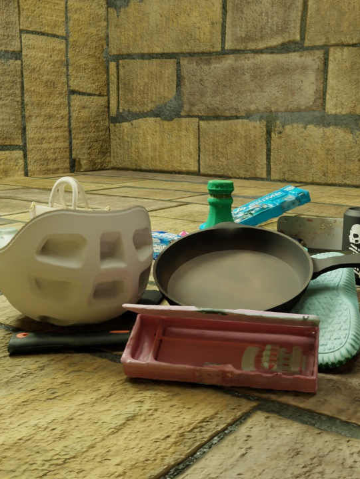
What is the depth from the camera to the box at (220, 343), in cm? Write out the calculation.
Opposite edges: (128, 339), (318, 354)
Physical size parallel to the image plane: about 22.5 cm
Size in pixels = sqrt((318 - 128)^2 + (354 - 339)^2) = 191 px
Focal length: about 610 px
Distance from the camera = focal length * physical size / size in pixels = 610 * 22.5 / 191 = 71.9 cm
